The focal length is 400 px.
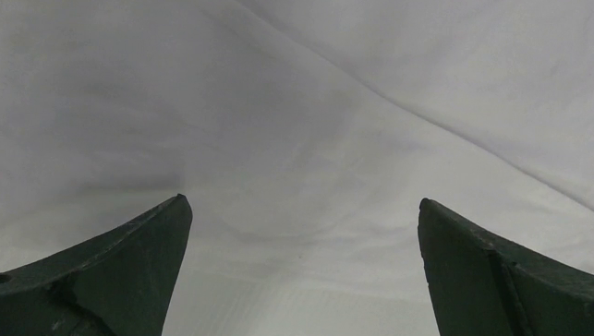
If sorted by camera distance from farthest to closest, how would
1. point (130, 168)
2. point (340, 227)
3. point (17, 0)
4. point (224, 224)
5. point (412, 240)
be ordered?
point (412, 240) → point (340, 227) → point (224, 224) → point (130, 168) → point (17, 0)

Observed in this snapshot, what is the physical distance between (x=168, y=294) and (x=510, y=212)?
8.80 inches

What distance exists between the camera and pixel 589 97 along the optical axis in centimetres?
24.7

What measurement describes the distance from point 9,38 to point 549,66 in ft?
0.836

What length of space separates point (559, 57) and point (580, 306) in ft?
0.696

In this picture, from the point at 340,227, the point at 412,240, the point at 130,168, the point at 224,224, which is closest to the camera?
the point at 130,168

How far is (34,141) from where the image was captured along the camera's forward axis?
140 mm

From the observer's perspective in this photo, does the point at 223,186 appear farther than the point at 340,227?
No

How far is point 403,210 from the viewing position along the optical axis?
220 mm

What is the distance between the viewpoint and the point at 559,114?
0.791 feet

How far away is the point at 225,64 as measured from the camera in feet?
0.508

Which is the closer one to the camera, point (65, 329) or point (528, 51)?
point (65, 329)

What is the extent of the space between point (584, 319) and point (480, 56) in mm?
170

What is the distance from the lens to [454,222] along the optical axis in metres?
0.116

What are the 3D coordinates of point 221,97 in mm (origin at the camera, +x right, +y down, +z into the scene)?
(-30, -28, 159)

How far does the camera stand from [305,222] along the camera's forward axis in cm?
19.8

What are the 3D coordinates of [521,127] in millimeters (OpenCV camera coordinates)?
(133, -24, 232)

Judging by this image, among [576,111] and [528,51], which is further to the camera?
[576,111]

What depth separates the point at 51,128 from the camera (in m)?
0.140

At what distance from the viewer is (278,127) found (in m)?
0.174

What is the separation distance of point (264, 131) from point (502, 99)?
0.138 metres

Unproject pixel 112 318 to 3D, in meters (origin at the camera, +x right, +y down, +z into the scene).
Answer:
(-0.042, 0.034, 0.092)

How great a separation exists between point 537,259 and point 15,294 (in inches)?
4.07
